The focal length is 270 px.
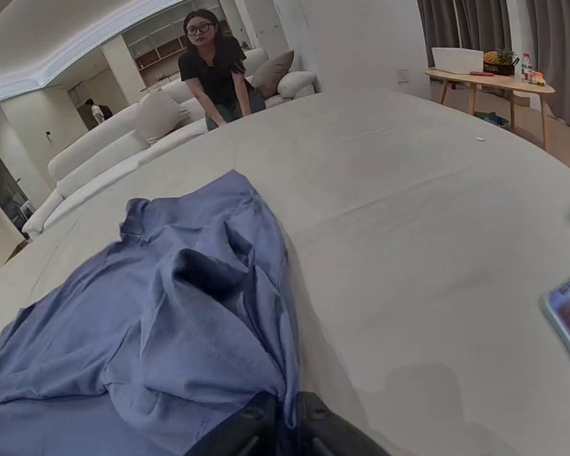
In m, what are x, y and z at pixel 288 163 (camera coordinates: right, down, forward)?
(0.005, -0.113, 0.466)

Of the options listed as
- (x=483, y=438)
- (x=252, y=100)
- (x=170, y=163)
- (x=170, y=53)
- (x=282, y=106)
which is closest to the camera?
(x=483, y=438)

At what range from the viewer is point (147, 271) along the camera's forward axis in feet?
0.879

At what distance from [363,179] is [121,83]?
20.059ft

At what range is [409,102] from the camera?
0.607m

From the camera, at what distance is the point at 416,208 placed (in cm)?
28.9

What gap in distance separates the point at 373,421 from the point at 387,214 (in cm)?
21.5

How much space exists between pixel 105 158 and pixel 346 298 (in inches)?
103.06

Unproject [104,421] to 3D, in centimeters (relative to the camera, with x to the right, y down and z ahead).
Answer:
(-15.6, 15.3, 15.4)

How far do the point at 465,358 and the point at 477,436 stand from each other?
2.28 inches

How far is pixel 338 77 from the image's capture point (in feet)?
5.181

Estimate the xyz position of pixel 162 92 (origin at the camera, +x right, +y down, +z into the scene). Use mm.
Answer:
(-987, -1164, 1971)

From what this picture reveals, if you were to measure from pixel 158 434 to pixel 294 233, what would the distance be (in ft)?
0.790

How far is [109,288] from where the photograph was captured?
281 millimetres

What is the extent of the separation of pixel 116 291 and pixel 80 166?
263.7 centimetres

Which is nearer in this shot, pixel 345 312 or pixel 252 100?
pixel 345 312

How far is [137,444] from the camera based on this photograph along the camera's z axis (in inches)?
5.01

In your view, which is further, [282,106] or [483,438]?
[282,106]

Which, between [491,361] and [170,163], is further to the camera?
[170,163]

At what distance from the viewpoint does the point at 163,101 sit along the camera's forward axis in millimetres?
1969

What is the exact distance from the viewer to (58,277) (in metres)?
0.443

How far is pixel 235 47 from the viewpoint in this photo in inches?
55.68

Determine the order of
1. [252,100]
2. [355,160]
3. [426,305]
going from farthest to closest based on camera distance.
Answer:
[252,100] > [355,160] > [426,305]
